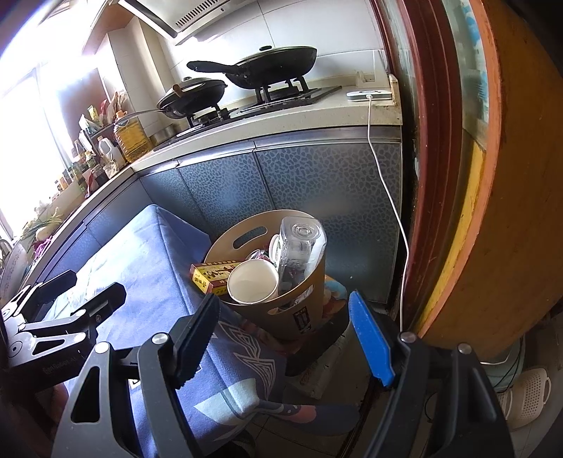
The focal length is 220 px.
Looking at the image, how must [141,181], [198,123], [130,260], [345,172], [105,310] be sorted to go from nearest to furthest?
[105,310]
[130,260]
[345,172]
[198,123]
[141,181]

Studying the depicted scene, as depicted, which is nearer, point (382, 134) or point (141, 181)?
point (382, 134)

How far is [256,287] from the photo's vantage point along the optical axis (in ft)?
0.947

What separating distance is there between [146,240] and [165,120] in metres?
1.130

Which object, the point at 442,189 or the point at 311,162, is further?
the point at 311,162

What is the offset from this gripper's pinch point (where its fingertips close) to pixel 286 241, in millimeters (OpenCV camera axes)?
(3, -36, 149)

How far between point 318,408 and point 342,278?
1.793ft

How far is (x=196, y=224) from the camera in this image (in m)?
0.937

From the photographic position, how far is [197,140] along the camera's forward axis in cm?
55.9

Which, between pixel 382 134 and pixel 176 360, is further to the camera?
pixel 382 134

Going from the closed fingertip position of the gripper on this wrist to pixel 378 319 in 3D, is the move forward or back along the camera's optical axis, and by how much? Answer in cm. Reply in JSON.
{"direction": "back", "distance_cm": 4.2}

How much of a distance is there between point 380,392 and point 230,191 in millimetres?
858

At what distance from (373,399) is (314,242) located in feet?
2.157

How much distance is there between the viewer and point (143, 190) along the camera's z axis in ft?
3.039

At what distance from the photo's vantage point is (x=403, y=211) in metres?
0.465

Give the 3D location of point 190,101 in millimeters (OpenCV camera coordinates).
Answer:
(-365, -547, 667)

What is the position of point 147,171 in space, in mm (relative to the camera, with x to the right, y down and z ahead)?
(-628, -320, 821)

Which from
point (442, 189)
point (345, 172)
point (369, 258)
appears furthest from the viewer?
point (369, 258)

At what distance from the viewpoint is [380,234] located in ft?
1.764

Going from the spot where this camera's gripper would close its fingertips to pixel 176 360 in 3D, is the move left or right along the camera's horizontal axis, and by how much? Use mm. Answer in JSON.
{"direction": "left", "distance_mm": 40}

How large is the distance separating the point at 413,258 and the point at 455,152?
13.9 centimetres

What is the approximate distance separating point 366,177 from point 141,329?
0.521 m

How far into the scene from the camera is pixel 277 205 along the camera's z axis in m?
0.636

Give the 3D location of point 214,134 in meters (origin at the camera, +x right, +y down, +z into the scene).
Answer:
(-0.186, -0.289, 0.518)

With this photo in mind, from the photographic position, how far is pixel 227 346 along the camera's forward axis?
0.226m

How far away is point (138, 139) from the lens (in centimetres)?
96.1

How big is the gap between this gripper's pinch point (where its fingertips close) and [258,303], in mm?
147
